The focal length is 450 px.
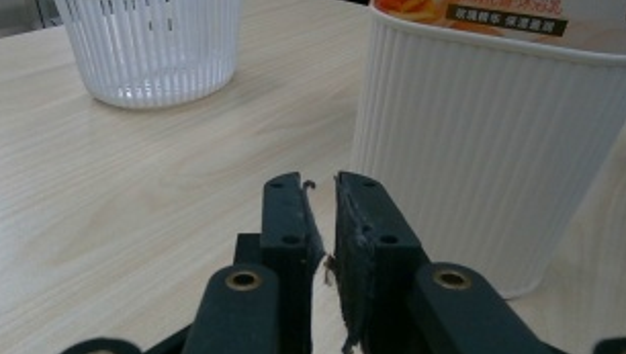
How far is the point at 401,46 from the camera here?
0.549 feet

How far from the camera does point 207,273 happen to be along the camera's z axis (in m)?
0.21

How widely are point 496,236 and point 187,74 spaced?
239 mm

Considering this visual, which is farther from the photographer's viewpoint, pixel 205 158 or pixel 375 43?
pixel 205 158

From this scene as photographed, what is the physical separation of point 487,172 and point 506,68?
44 mm

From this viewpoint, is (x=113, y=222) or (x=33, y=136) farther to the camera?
(x=33, y=136)

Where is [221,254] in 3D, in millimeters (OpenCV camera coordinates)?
(-45, 38, 217)

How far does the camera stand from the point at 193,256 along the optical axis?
0.21m

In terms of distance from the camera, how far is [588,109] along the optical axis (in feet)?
0.54

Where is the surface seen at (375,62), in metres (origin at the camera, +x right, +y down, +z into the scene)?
(0.025, -0.046, 0.180)

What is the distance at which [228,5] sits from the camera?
329 millimetres

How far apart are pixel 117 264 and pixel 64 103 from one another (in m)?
0.19

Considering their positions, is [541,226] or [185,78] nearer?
[541,226]

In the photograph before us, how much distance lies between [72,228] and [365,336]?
195 millimetres

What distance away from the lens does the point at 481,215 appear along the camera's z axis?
0.645ft

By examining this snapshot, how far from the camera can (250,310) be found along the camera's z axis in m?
0.06

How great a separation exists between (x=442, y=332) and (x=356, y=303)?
2.3cm

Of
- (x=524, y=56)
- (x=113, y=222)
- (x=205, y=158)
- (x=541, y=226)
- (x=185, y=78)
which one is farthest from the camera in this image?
(x=185, y=78)

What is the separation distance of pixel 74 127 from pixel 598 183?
354 mm

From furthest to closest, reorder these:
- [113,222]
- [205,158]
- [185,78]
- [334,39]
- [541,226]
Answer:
[334,39] → [185,78] → [205,158] → [113,222] → [541,226]

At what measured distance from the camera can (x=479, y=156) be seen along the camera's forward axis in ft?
0.60

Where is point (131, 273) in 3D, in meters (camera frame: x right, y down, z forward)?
(-0.085, 0.045, 0.202)

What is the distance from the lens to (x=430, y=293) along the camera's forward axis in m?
0.07
